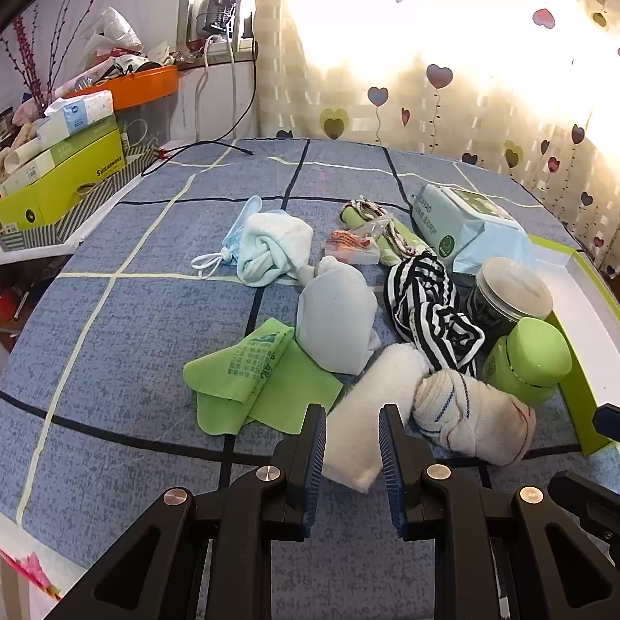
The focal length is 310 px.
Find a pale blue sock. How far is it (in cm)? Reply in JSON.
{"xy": [337, 321], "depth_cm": 20.3}
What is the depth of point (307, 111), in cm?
53.7
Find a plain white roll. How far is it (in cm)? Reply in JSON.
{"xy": [372, 401], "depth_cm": 17.9}
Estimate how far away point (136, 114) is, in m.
0.415
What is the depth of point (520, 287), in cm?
21.8
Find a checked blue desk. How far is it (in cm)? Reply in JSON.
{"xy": [101, 311], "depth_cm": 21.7}
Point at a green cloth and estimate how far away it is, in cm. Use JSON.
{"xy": [251, 376], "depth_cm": 18.3}
